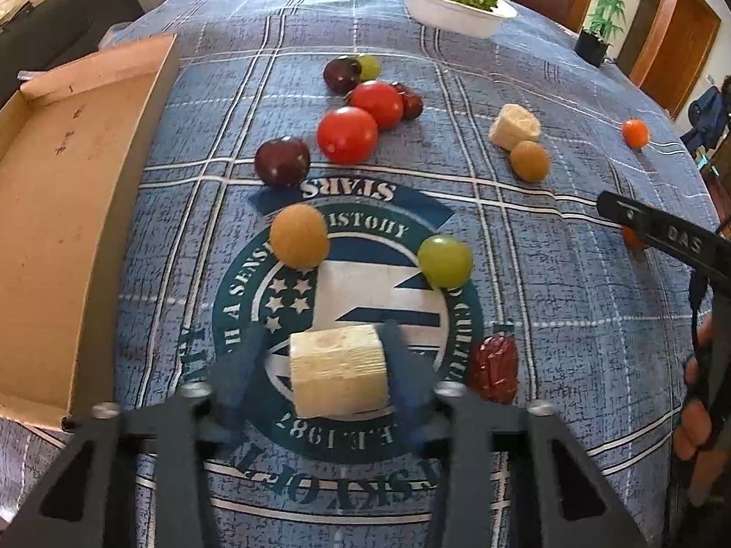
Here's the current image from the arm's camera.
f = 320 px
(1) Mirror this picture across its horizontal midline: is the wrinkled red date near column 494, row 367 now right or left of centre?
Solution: Right
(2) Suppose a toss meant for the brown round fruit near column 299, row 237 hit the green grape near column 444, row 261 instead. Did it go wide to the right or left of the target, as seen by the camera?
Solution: Right
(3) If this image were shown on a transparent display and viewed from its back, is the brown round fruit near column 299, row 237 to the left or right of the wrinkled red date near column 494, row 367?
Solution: Right
